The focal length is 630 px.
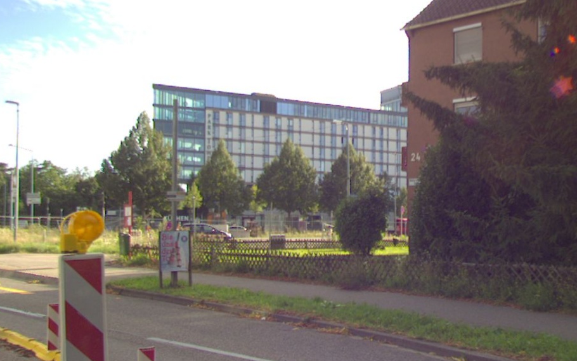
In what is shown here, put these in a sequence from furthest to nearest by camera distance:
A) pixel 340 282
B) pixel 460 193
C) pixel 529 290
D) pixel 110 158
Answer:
pixel 110 158 > pixel 460 193 > pixel 340 282 > pixel 529 290

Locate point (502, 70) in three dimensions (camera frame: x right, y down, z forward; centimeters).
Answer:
(491, -243, 1432)

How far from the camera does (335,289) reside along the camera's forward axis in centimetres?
1347

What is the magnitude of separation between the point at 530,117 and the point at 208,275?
931cm

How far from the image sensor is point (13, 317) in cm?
1040

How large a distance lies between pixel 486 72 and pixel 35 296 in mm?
11486

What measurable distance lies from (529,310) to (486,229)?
5.18m

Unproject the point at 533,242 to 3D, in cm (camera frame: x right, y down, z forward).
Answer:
(521, 128, 1311)

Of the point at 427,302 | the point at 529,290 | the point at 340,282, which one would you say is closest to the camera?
the point at 529,290

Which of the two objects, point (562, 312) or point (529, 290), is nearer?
point (562, 312)

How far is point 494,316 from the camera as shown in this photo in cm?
948

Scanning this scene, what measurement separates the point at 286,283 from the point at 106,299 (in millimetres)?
4125

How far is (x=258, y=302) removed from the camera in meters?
11.0

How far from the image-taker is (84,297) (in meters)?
13.4

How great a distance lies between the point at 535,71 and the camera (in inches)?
515

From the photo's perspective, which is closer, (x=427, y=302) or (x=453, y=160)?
(x=427, y=302)

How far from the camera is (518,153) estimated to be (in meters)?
13.1

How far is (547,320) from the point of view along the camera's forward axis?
29.6ft

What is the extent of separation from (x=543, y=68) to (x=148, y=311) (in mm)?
9140

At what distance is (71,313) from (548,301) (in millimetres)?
7880

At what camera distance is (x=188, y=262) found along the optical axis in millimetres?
13534

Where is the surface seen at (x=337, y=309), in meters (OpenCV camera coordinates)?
(0.79, 1.99, 9.99)

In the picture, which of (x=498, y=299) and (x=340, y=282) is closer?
(x=498, y=299)
